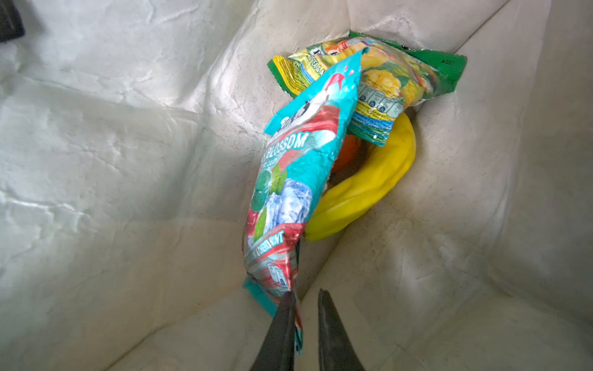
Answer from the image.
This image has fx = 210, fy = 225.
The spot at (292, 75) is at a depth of 18.8 cm.
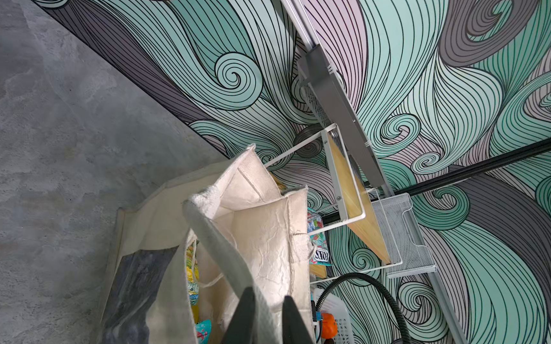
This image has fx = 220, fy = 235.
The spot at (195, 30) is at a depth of 47.8 cm.
